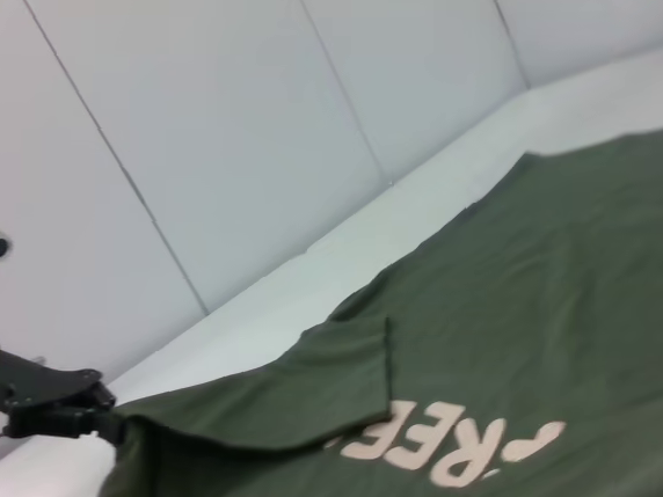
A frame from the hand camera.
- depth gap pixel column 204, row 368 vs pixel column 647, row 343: 13.7 in.
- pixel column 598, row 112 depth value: 38.9 in.
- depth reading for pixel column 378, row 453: 17.9 in.
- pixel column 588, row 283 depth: 21.1 in.
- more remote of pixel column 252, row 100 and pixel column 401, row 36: Pixel column 401, row 36.
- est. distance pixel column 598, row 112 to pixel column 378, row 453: 27.9 in.
